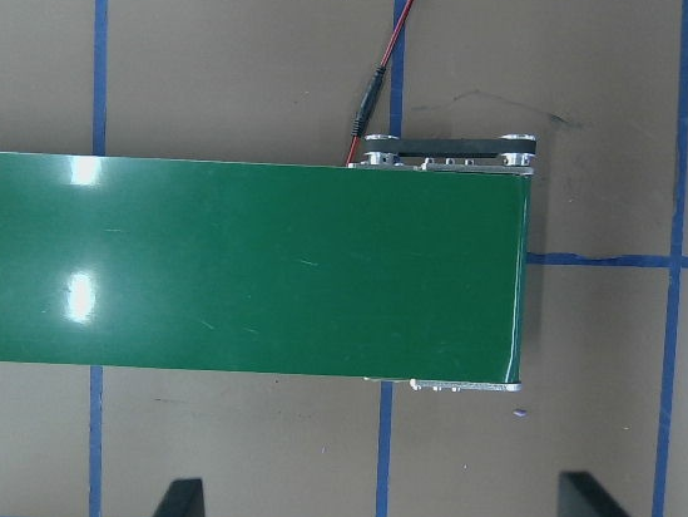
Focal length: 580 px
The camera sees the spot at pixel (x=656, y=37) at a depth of 48.1 centimetres.
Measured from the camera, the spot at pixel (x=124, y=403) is 48.4 centimetres away.
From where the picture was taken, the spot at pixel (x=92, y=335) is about 41.2 centimetres away.
